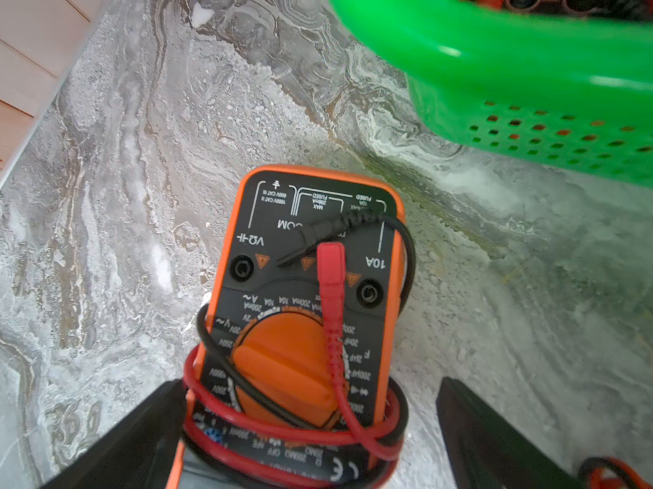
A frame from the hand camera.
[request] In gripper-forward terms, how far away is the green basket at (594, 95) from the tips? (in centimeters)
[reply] The green basket at (594, 95) is 1.8 cm ahead.
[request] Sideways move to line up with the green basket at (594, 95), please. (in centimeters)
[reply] Something like 7.3 cm right.
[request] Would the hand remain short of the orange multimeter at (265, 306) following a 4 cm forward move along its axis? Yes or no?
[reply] no
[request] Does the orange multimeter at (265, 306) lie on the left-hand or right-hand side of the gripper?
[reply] Easy: left.
